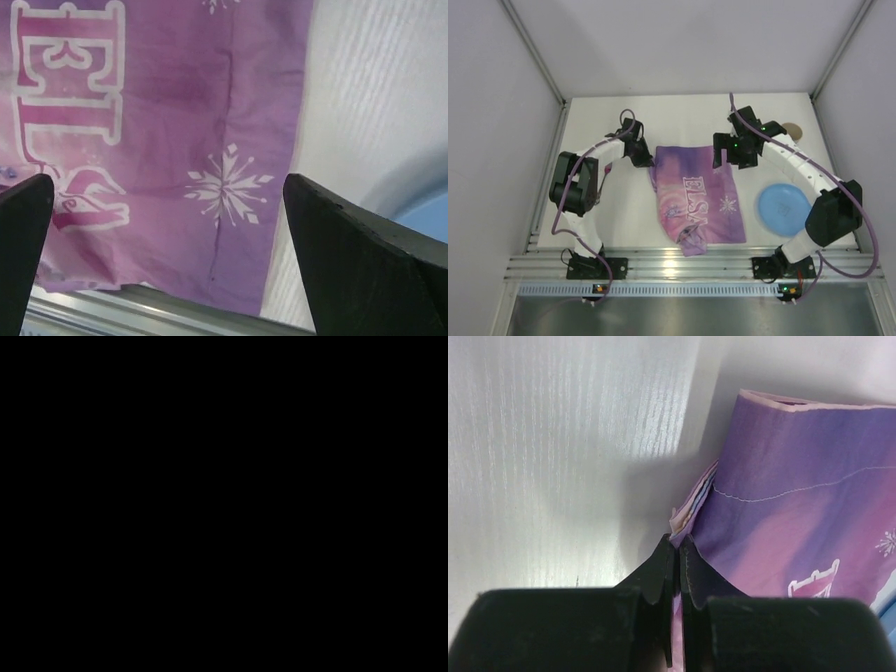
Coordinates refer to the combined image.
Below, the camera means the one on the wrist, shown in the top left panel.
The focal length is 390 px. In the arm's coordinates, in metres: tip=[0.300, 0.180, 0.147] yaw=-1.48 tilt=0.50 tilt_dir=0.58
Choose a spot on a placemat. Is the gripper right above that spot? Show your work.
Placemat: at (157, 32)
Going straight down, the gripper lands at: (215, 78)
Offset right in the picture ~ -0.039 m
Offset up in the picture ~ 0.028 m
Picture right, in the arm's axes = (cos(yaw), sin(yaw)) = (cos(-1.48), sin(-1.48)) = (0.091, -0.996)
Picture up, in the arm's axes = (-sin(yaw), cos(yaw)) = (0.996, 0.091)
Move = offset right * picture right + offset up * picture up = -0.039 * (0.091, -0.996) + 0.028 * (0.996, 0.091) = (0.024, 0.041) m
New position = tip + move = (0.300, 0.180) + (0.024, 0.041) = (0.324, 0.221) m
Distance to move = sqrt(0.024**2 + 0.041**2) = 0.048 m
Lined up (within 0.02 m)? 0.048 >= 0.02, so no
